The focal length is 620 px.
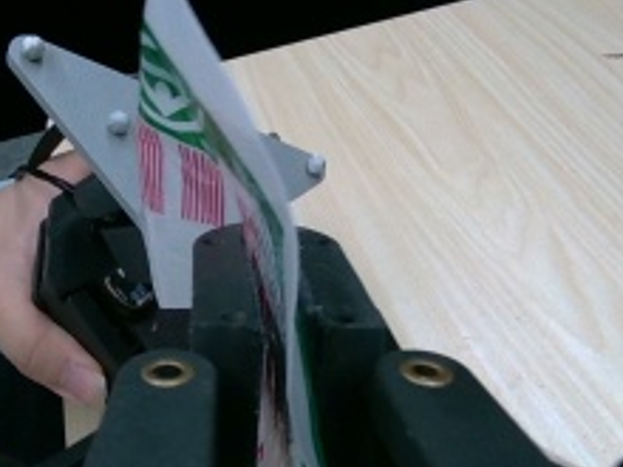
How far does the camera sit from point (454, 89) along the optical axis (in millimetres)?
425

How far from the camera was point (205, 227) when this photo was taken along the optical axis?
119mm

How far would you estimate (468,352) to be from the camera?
290 mm

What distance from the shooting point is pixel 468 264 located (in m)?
0.325

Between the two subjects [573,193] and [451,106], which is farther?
[451,106]

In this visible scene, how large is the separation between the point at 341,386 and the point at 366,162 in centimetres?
30.7

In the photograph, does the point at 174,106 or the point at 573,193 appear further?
the point at 573,193

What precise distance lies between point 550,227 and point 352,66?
0.185 m

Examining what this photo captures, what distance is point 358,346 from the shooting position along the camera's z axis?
0.079 metres

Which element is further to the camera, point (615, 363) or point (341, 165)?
point (341, 165)

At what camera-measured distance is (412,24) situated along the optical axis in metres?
0.485

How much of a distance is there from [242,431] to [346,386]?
0.58 inches

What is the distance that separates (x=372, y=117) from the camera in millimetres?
409

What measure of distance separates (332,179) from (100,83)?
226mm

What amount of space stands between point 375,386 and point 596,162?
1.106 feet

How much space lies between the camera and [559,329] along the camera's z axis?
298 mm

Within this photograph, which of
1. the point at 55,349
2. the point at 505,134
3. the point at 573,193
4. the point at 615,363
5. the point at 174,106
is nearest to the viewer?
the point at 174,106

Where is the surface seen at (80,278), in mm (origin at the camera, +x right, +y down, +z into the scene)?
(-74, 14, 188)

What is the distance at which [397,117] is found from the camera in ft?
1.336

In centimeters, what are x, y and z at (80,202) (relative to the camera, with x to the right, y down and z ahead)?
(-7.5, -1.0, 19.2)

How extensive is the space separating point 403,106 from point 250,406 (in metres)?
0.358

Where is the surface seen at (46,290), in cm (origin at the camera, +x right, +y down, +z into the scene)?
(-8.6, 1.9, 19.0)

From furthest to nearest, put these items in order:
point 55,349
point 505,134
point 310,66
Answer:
1. point 310,66
2. point 505,134
3. point 55,349
